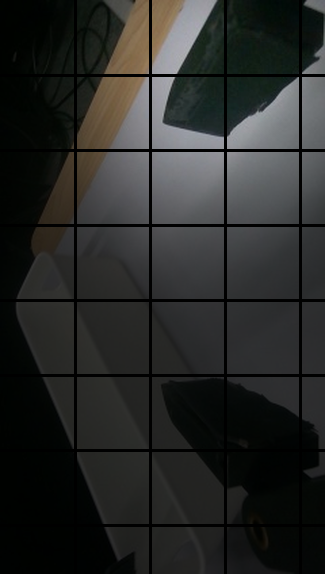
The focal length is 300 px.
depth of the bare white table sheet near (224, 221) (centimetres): 26
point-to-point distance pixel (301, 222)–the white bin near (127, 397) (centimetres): 18
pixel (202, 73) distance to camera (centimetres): 7
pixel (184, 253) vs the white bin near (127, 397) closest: white bin near (127, 397)
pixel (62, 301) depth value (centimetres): 36
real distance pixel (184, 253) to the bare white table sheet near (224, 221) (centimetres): 5
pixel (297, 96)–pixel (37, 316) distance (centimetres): 32
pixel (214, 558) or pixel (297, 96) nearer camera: pixel (297, 96)
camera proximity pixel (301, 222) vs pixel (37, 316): pixel (301, 222)
